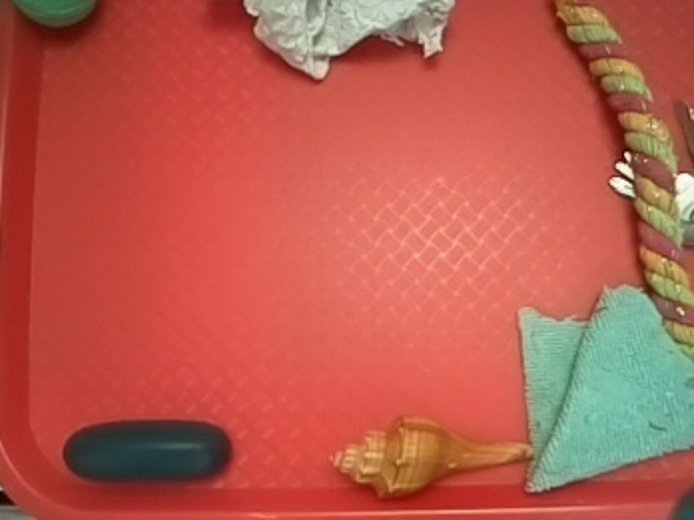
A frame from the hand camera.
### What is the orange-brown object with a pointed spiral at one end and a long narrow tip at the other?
It is a seashell.

### What's the depth to the folded light-blue cloth at pixel (609, 389) (cm)? A rough figure will do.
roughly 25 centimetres

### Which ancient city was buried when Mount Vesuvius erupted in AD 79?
Pompeii was buried by the eruption of Mount Vesuvius in AD 79.

### If I drew a straight line from the folded light-blue cloth at pixel (609, 389) to the surface at (246, 395), how long would it be (cm)? A rough figure will do.
roughly 15 centimetres

### How far away does the dark green oval bar at pixel (148, 449) sit from the point where this was shot (cm)? A rough figure will do.
roughly 26 centimetres

### I'd like the distance from the camera to the orange spiral seashell at pixel (413, 457). Answer in cm. A rough figure will do.
roughly 25 centimetres

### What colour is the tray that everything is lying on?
The tray is red.

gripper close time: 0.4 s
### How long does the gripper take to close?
0.4 seconds

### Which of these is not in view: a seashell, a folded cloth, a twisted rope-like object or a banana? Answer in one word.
Banana

